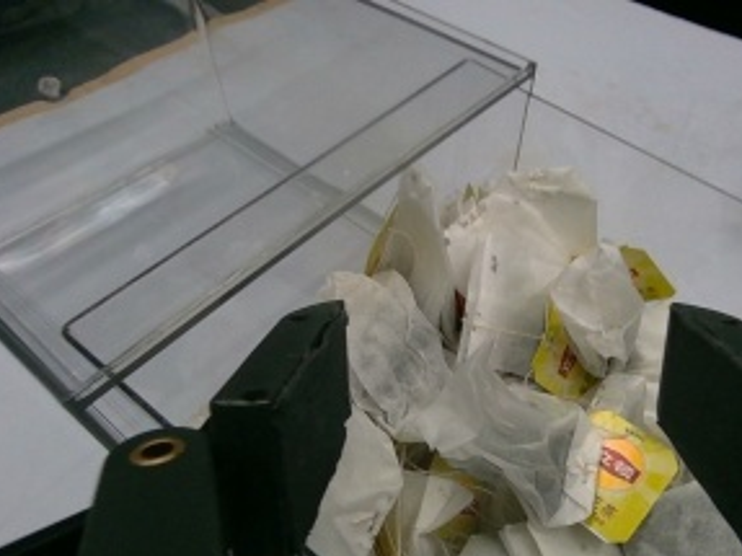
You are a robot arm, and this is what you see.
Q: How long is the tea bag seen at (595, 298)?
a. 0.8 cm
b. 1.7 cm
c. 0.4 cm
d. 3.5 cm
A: d.
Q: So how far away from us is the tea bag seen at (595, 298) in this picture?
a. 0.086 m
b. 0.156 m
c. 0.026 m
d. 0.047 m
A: b.
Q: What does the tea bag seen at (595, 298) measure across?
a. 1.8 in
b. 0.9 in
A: b.
